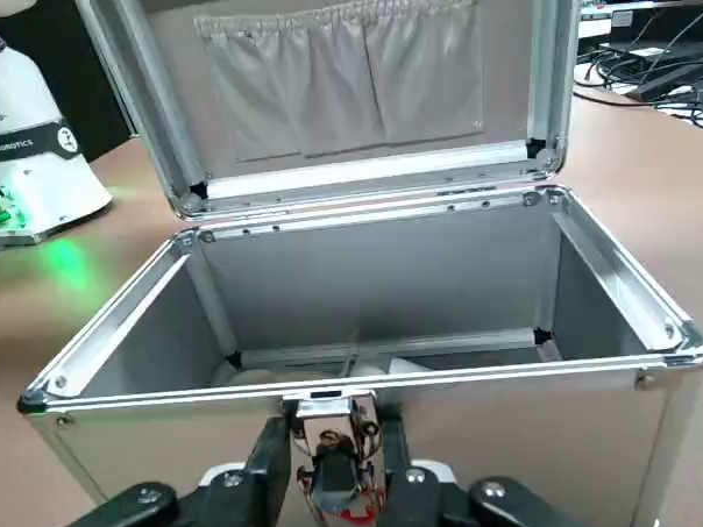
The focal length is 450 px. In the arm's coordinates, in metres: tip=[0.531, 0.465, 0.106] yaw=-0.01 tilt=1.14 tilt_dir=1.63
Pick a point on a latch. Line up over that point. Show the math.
Latch: pixel (336, 472)
Spot straight below the gripper: (336, 438)
Offset right in the image ≈ 0.000 m
Offset up in the image ≈ -0.013 m
Image right, in the arm's axes = (cos(yaw), sin(yaw)) = (cos(-0.01), sin(-0.01)) = (1.000, -0.010)
Image up, in the arm's axes = (-sin(yaw), cos(yaw)) = (0.010, 1.000)
Move = offset right × image right + offset up × image up = 0.000 × (1.000, -0.010) + (-0.013) × (0.010, 1.000) = (0.000, -0.013) m
Target = tip + move = (0.531, 0.465) + (0.000, -0.013) = (0.531, 0.452) m
Length of the move = √(0.000² + (-0.013)²) = 0.013 m
Lined up before moving (within 0.02 m)? 0.013 < 0.02, so yes
